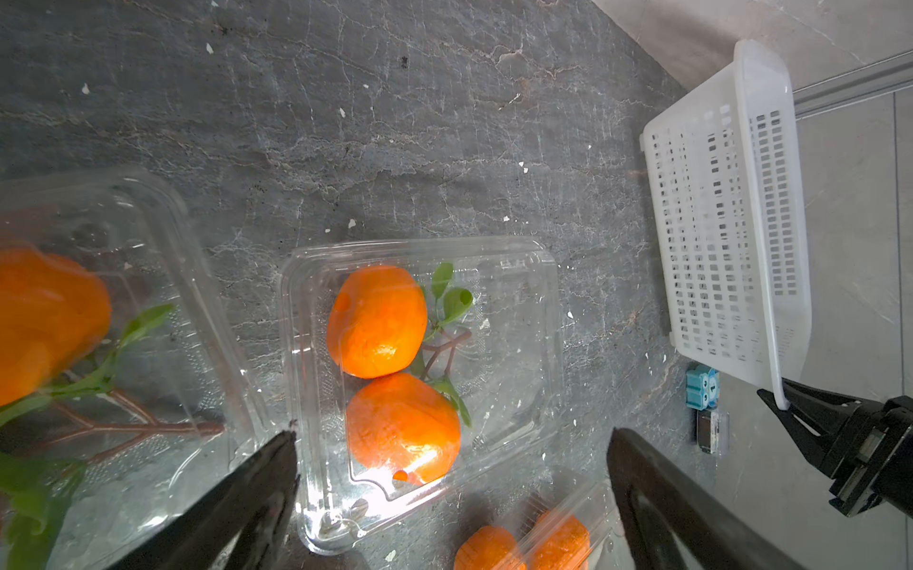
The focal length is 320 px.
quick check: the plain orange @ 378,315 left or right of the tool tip left
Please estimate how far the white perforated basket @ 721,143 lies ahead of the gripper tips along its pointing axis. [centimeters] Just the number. 29
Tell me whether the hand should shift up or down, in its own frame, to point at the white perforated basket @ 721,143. up
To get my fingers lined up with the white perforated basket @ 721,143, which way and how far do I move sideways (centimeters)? 28 to the right
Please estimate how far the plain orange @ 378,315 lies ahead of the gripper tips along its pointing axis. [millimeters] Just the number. 76
